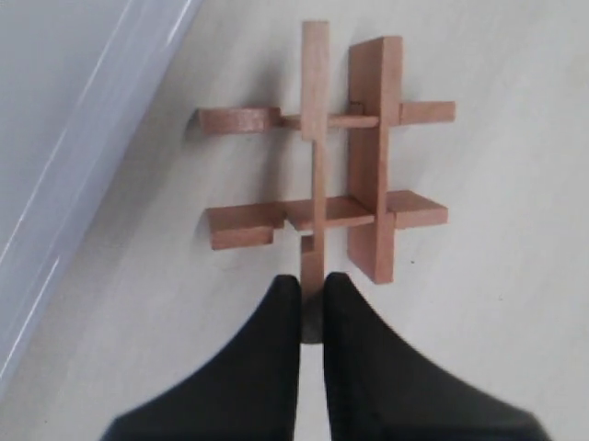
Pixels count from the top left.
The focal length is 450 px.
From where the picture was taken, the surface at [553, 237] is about 7.6 in away.
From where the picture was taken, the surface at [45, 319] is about 5.7 in away.
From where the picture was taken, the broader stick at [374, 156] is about 5.4 in away.
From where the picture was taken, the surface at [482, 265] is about 7.3 in away.
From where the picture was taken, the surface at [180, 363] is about 6.3 in away.
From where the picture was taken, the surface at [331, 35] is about 5.8 in away.
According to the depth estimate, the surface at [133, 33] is 5.0 in from the camera.
